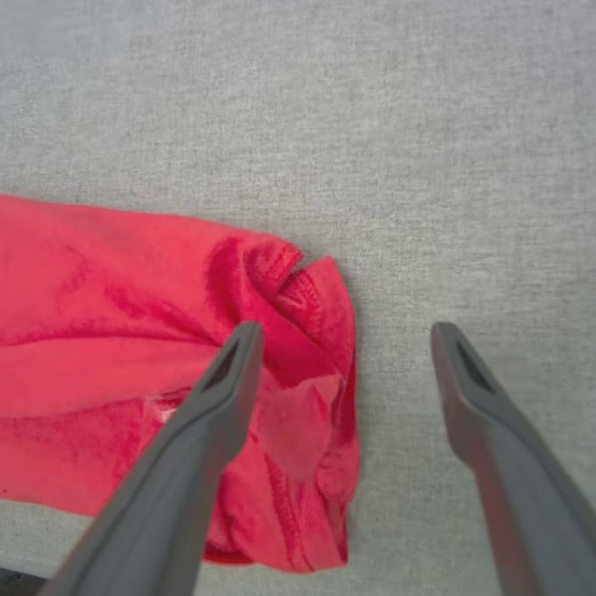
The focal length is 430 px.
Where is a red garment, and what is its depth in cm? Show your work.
Location: (13, 323)
Edges: (51, 506), (89, 206)
Size in pixels = √((89 − 51)² + (506 − 206)²) = 302 px
Real size ≈ 12.4 cm
Distance = focal length × real size / size in pixels = 430 × 12.4 / 302 = 17.7 cm
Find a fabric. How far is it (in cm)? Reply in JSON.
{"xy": [585, 177], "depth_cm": 14.7}
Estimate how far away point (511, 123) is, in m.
0.155
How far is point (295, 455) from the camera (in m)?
0.147
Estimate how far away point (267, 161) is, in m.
0.170
